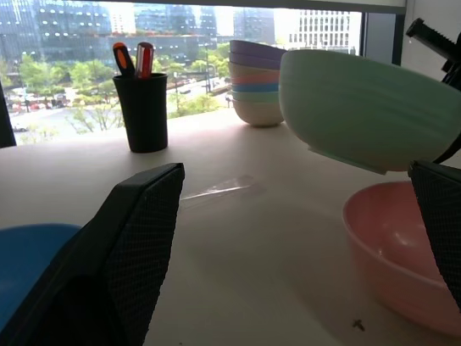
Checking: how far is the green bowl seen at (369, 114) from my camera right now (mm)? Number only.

226

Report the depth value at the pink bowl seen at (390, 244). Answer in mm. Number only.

263

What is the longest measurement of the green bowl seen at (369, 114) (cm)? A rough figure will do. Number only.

14

